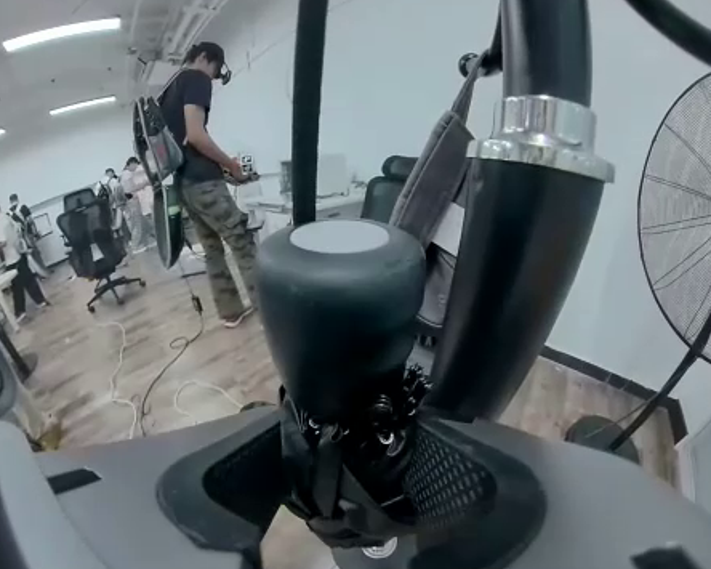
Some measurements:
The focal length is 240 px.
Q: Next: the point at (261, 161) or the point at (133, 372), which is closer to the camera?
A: the point at (133, 372)
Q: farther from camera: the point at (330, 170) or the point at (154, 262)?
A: the point at (154, 262)
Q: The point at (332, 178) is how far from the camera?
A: approximately 4.9 ft
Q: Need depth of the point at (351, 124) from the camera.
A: approximately 4.9 ft
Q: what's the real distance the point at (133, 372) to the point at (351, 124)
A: approximately 7.1 ft
